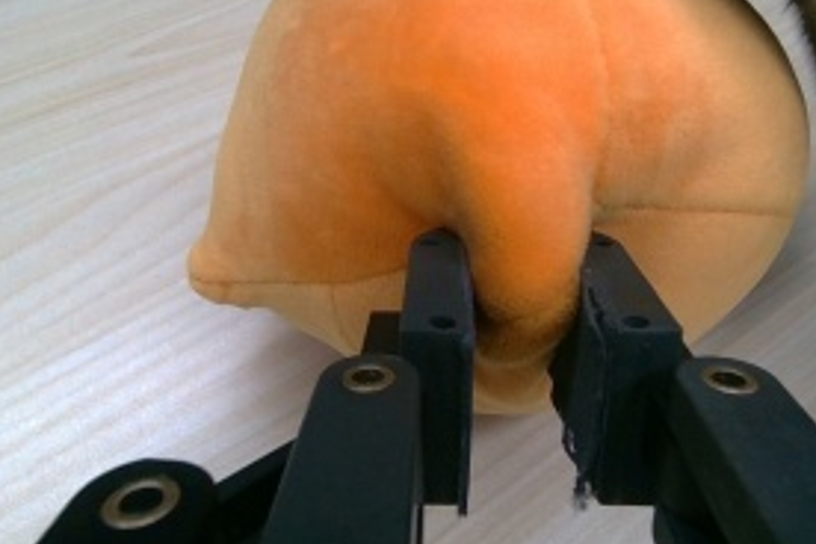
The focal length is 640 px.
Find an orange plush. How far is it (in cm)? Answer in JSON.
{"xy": [518, 87], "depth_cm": 11.0}
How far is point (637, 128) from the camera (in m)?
0.12
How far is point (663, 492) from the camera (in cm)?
7.7
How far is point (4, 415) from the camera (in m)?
0.17
